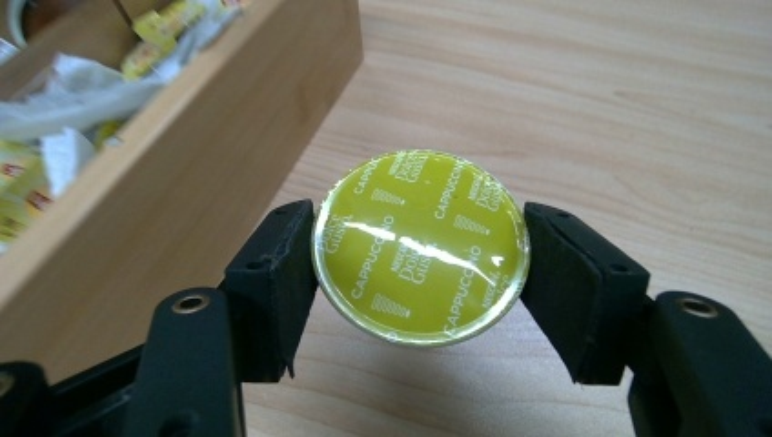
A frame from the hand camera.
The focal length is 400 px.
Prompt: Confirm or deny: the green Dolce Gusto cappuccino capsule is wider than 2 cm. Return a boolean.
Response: true

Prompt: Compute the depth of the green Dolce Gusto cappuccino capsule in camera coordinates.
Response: 8.1 cm

